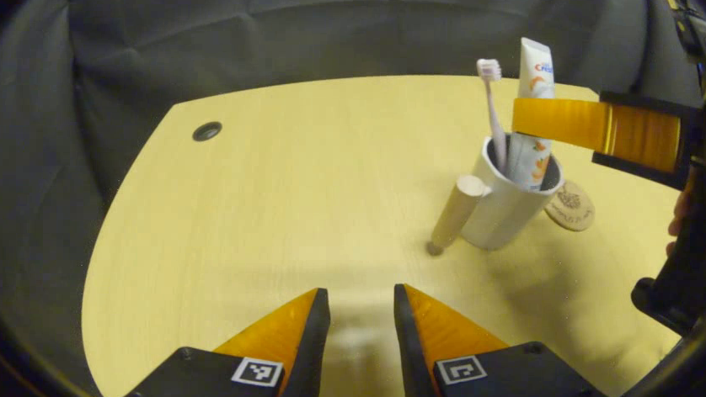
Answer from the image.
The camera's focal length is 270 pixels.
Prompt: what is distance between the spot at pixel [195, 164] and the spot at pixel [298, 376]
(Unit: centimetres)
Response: 38.8

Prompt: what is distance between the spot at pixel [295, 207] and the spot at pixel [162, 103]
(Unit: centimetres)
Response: 59.3

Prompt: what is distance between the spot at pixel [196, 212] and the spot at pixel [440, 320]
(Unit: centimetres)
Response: 30.9

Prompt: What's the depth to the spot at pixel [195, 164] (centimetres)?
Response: 36.1

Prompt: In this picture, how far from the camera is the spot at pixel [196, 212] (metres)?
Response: 0.301

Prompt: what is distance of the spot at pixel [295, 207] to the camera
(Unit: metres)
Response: 0.306

